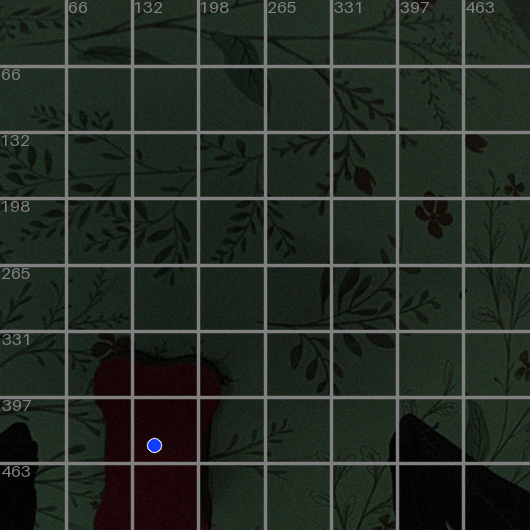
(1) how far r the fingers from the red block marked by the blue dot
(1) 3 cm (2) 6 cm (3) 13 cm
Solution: (1) 3 cm
